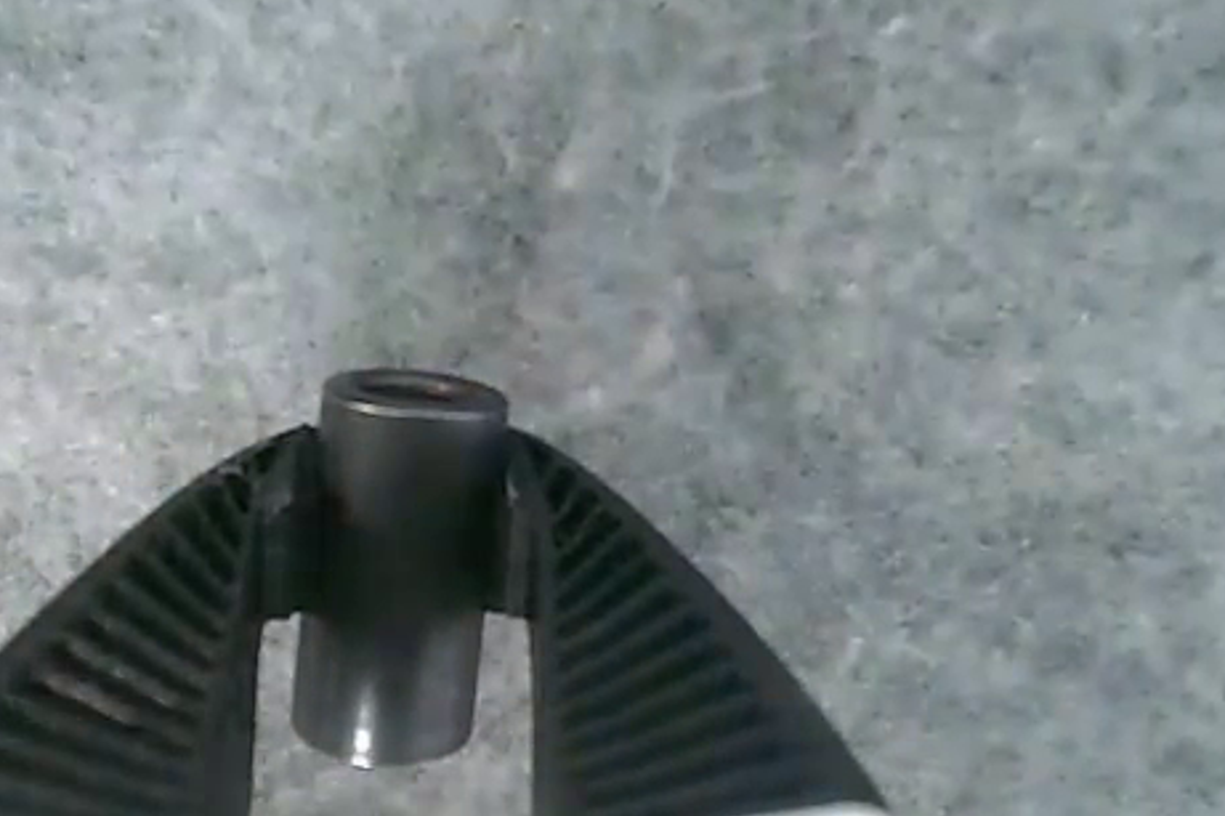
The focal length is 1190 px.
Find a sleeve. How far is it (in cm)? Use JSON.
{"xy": [399, 554], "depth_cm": 11.5}
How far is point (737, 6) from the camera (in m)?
0.13
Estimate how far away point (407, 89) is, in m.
0.14
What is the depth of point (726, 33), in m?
0.13
